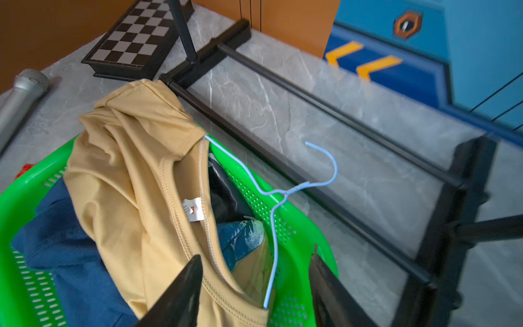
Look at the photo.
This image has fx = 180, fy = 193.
Distance, please: fingertips to the green basket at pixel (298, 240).
A) 135 millimetres
B) 78 millimetres
C) 408 millimetres
D) 234 millimetres

A) 135 millimetres

